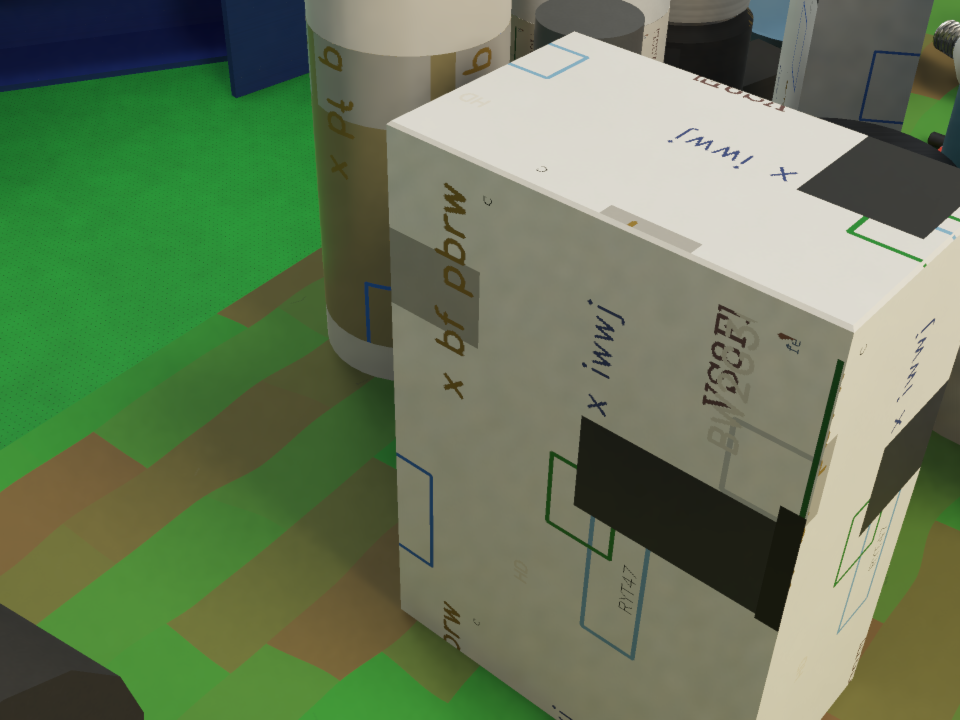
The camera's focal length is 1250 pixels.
Input: Which is nearer to the camera, would you say: the box at (659,382) or the spot at (154,528)?
Output: the box at (659,382)
Input: Depth order question: does the spot at (787,418) come after the spot at (659,718) going away from the camera?
Output: nope
Input: what is distance of the spot at (521,243) to the camera
(Unit: centimetres)
Output: 26 cm
Input: Where along the depth axis is the spot at (942,348), counting from the camera? (Unit: centimetres)
Output: 27 cm
Input: The spot at (766,77) and the spot at (780,470): which is further from the camera?
Output: the spot at (766,77)
Input: Can you estimate how far the spot at (659,718) is from the box at (659,382)? (Unit: centimetres)
Output: 10 cm
Input: How much is the distance from the spot at (780,470) to the spot at (766,77)? (Unit: centimetres)
Output: 41 cm
